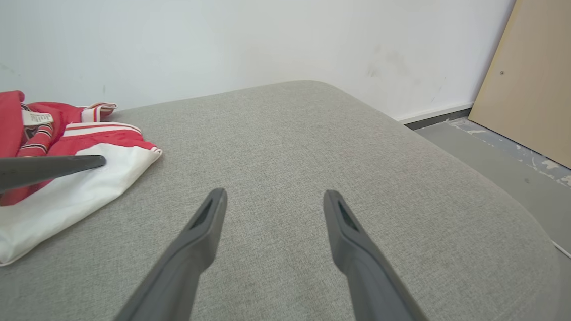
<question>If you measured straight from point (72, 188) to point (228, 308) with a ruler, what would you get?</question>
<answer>17.1 cm.</answer>
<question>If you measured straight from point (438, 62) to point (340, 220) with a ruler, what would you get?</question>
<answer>99.8 cm.</answer>
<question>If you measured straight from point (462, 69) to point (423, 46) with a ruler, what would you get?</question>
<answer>25.6 cm.</answer>
